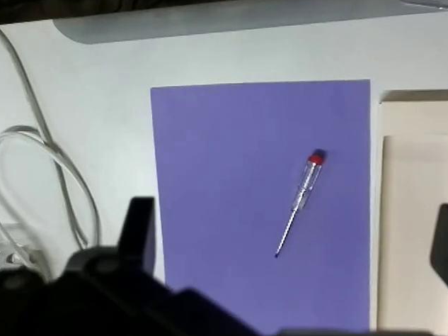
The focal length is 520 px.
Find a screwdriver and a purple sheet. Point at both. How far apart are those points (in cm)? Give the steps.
Screwdriver: pixel (315, 160), depth ≈ 60.0 cm
Purple sheet: pixel (240, 132), depth ≈ 62.3 cm
Gap across the image ≈ 9.2 cm
Depth gap = 62.3 − 60.0 = 2.3 cm
Straight-line distance = √(gap across the image² + depth gap²) = √(9.2² + 2.3²) = 9.5 cm
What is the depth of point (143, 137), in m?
0.659
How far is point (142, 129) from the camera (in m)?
0.657
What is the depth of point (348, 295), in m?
0.630
